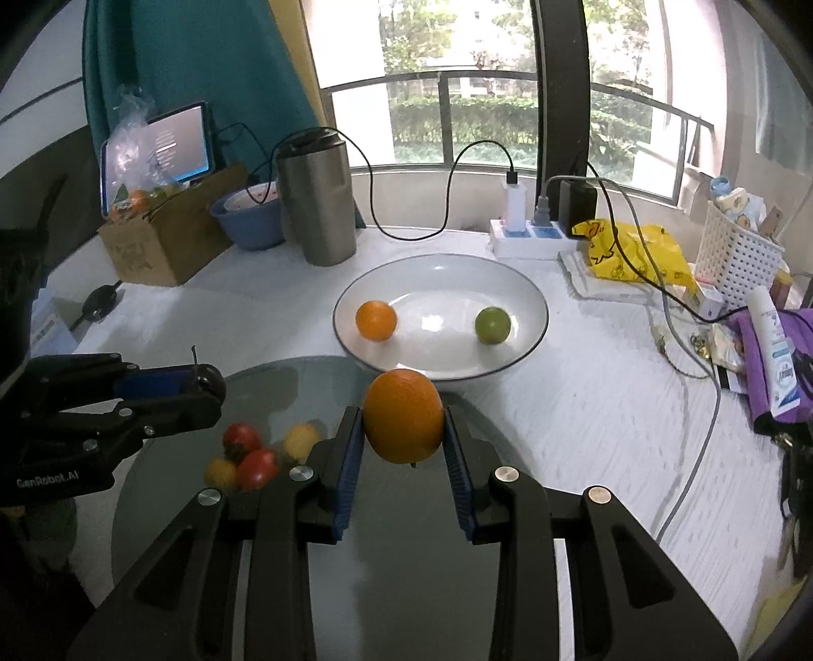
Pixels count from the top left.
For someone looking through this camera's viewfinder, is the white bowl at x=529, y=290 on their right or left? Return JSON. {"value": "right"}
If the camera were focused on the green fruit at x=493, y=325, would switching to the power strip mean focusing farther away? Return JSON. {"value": "yes"}
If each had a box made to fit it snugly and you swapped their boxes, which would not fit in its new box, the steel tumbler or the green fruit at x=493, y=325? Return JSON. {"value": "the steel tumbler"}
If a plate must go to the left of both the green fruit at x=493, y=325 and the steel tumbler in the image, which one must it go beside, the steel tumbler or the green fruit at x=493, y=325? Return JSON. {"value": "the steel tumbler"}
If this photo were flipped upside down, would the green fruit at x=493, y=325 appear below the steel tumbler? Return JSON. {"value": "no"}
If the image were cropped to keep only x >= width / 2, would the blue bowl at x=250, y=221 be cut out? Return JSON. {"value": "yes"}
